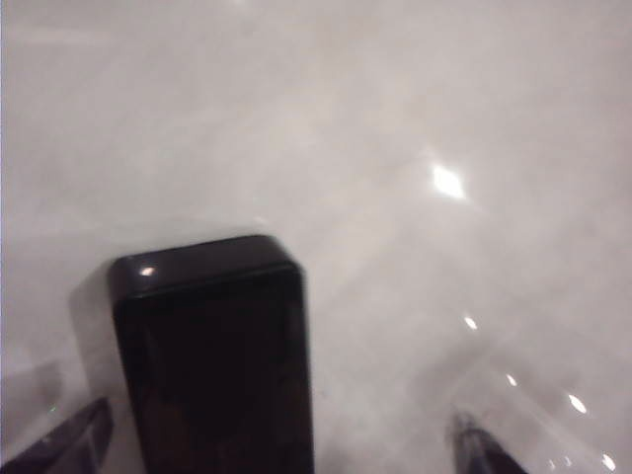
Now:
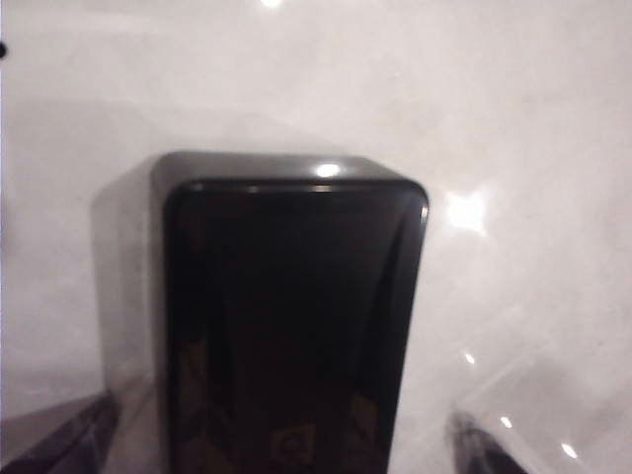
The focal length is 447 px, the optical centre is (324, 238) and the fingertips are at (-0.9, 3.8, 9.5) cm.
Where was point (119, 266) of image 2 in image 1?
[95, 338]
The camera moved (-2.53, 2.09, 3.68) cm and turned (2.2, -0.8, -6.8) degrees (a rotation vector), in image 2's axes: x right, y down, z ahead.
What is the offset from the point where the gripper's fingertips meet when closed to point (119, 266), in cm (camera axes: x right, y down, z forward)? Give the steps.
Same point in image 1: (95, 338)
Lens distortion: small
Corrected for the turn = (95, 338) rotated by (-2.2, 0.8, 6.8) degrees = (90, 328)
Shift in y = 328 - 266 = 62 px
Pixels from centre = 328 - 238 = 90 px
Depth = (focal length × move down - pixels from centre × move ahead) / shift = (447 × 2.09 - 90 × 3.68) / 62 = (934.23 - 331.2) / 62 = 603.03 / 62 = 9.7 cm
Right of the camera = (x - centre x) × depth / focal length = (119 - 324) × 9.7 / 447 = -4.4 cm
Down from the camera = (y - centre y) × depth / focal length = (266 - 238) × 9.7 / 447 = 0.6 cm
Offset = (right, down, depth) - fingertips = (-4.4, 0.6, 9.7) - (-0.9, 3.8, 9.5) = (-3.5, -3.2, 0.2) cm
If I closed now, would that point be between the fingertips? no
